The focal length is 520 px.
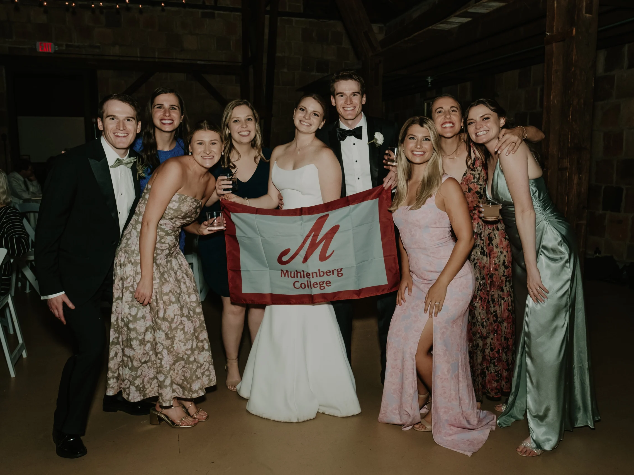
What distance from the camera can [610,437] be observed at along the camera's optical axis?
2899mm

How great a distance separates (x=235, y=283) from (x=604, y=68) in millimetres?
6673

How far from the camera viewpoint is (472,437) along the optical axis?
2785 millimetres

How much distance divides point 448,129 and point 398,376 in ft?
4.75

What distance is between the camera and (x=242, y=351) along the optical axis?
14.3ft

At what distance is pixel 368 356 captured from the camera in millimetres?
4147

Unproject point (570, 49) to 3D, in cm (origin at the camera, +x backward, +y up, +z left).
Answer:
(-304, 109, -147)

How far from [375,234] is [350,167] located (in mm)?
577

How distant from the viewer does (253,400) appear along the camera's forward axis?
316cm

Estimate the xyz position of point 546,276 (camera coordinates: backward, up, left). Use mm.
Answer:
(-2650, -199, -1165)

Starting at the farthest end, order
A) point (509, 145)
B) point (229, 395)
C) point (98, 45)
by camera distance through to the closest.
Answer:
point (98, 45), point (229, 395), point (509, 145)

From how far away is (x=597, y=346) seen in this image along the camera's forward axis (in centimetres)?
441

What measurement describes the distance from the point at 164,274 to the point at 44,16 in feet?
33.1

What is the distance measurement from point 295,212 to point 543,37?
4193mm

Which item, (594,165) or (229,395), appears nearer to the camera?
(229,395)

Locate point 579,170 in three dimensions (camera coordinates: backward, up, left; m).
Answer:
(-3.10, 0.40, -1.55)

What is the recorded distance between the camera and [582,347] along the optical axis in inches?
108

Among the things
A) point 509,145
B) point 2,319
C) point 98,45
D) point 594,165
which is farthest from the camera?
point 98,45

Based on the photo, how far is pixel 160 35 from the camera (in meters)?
11.2

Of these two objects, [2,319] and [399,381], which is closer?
[399,381]

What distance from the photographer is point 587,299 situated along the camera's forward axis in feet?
19.7

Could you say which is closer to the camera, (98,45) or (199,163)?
(199,163)

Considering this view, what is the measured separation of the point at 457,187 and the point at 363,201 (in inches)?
21.7
